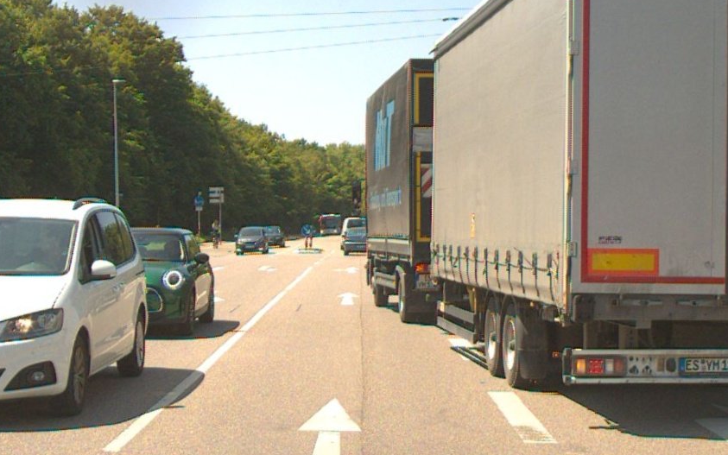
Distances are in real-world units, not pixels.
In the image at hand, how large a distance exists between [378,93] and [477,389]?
23.9 ft

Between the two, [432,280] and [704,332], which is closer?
[704,332]

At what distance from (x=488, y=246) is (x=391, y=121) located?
28.1 feet

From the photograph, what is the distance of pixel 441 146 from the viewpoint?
1955cm

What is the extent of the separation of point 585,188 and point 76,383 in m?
4.27

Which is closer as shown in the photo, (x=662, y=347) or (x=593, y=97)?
(x=593, y=97)

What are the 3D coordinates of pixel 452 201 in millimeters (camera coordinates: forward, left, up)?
(16512, -1046, 290)

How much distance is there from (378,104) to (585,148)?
46.5ft

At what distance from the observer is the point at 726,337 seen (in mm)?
11944

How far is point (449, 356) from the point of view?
1647 centimetres

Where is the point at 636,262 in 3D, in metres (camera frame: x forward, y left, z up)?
(10.27, -2.00, -0.24)

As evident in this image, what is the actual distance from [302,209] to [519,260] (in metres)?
65.8

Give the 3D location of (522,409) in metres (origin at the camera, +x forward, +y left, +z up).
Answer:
(11.82, -1.34, -1.47)

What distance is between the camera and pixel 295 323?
21.6m

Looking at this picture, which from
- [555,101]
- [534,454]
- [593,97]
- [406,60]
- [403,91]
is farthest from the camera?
[403,91]

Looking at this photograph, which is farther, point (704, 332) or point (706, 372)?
point (704, 332)

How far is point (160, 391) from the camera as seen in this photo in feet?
42.3

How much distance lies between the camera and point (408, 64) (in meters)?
19.6

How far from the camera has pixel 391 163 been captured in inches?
873

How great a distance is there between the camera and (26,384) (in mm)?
10552

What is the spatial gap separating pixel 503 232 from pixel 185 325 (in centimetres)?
695

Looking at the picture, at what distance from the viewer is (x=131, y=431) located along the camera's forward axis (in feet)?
34.3

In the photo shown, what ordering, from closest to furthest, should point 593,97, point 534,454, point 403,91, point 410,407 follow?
point 534,454 → point 593,97 → point 410,407 → point 403,91
